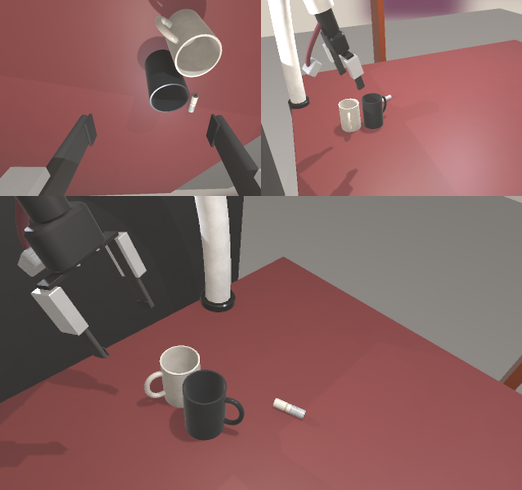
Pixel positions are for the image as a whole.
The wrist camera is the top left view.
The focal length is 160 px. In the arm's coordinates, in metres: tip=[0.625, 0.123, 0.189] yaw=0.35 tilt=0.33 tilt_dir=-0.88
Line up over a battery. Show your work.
Battery: at (193, 102)
Where the gripper would land: (136, 18)
Gap right in the picture ≈ 0.147 m
Gap up in the picture ≈ -0.223 m
Picture right, in the arm's axes = (cos(yaw), sin(yaw)) = (cos(0.35), sin(0.35)) = (0.939, 0.343)
Picture up, in the arm's axes = (-sin(yaw), cos(yaw)) = (-0.343, 0.939)
Move = gap right × picture right + gap up × picture up = 0.147 × (0.939, 0.343) + (-0.223) × (-0.343, 0.939) = (0.215, -0.159) m
Target = tip + move = (0.625, 0.123) + (0.215, -0.159) = (0.840, -0.036) m
Length of the move = √(0.215² + (-0.159)²) = 0.267 m
Lined up before the move (within 0.02 m)? 0.267 ≥ 0.02, so no
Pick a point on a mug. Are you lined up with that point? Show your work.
Mug: at (162, 77)
Where the gripper would land: (136, 18)
Gap right in the picture ≈ 0.037 m
Gap up in the picture ≈ -0.065 m
Picture right, in the arm's axes = (cos(yaw), sin(yaw)) = (cos(0.35), sin(0.35)) = (0.939, 0.343)
Picture up, in the arm's axes = (-sin(yaw), cos(yaw)) = (-0.343, 0.939)
Move = gap right × picture right + gap up × picture up = 0.037 × (0.939, 0.343) + (-0.065) × (-0.343, 0.939) = (0.057, -0.048) m
Target = tip + move = (0.625, 0.123) + (0.057, -0.048) = (0.682, 0.075) m
Length of the move = √(0.057² + (-0.048)²) = 0.075 m
Lined up (within 0.02 m)? 0.075 ≥ 0.02, so no
